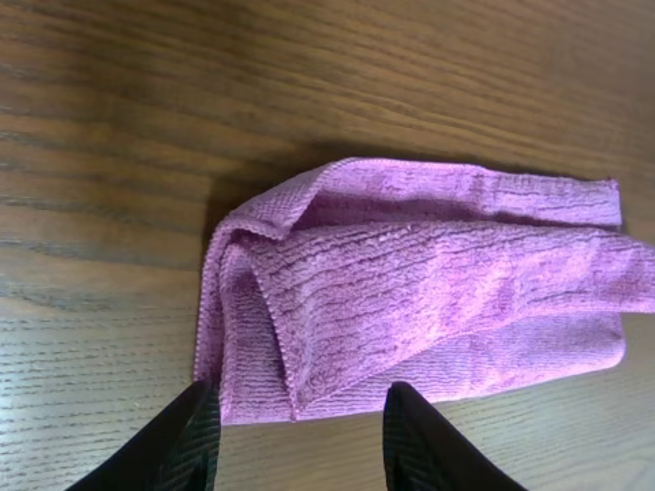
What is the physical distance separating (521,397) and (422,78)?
0.23 metres

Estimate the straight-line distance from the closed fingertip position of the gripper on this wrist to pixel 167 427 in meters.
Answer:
0.03

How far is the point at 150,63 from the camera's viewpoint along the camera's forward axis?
0.522ft

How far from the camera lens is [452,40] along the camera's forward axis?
231 millimetres

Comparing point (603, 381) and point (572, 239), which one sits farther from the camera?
point (603, 381)

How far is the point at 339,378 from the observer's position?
0.19 metres

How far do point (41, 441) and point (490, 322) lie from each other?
0.22 metres

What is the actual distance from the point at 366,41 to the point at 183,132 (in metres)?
0.10

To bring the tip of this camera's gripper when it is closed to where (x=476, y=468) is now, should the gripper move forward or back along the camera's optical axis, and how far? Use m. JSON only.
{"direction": "back", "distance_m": 0.034}

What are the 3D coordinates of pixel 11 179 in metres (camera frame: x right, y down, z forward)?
(-0.107, -0.023, 0.143)

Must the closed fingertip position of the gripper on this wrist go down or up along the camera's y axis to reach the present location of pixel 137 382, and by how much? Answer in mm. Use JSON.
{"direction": "down", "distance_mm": 22}

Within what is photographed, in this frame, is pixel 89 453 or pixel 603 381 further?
pixel 603 381

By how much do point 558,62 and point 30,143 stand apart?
0.938 ft

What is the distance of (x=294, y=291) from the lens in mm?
167

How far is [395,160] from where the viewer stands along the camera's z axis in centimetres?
21.3

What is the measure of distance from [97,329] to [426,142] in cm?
17.8

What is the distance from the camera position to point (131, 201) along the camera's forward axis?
0.537 feet

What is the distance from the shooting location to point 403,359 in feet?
0.73

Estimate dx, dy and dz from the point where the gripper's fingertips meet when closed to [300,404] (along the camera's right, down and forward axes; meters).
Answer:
(-0.004, 0.030, 0.082)

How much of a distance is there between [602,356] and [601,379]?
7.0 cm

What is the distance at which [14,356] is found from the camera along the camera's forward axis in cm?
15.2

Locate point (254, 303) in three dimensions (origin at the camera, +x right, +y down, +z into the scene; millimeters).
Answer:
(-30, 23, 177)

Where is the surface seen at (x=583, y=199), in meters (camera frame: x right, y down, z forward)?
(0.162, -0.029, 0.291)

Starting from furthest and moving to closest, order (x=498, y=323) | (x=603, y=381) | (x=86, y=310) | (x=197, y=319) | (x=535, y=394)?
(x=603, y=381) → (x=535, y=394) → (x=498, y=323) → (x=197, y=319) → (x=86, y=310)

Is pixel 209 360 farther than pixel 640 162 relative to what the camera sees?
No

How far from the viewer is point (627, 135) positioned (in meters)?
0.33

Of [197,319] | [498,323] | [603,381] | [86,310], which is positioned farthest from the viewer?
[603,381]
